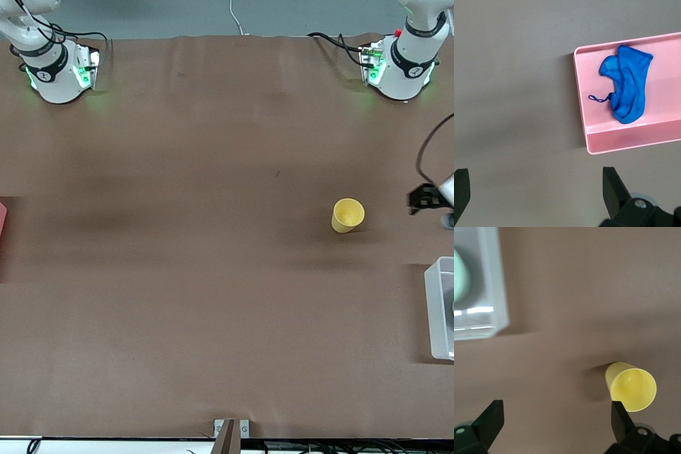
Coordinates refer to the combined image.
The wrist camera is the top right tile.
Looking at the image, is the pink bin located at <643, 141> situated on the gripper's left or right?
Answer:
right
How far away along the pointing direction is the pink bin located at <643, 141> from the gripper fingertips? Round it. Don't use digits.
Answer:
thirty-five centimetres
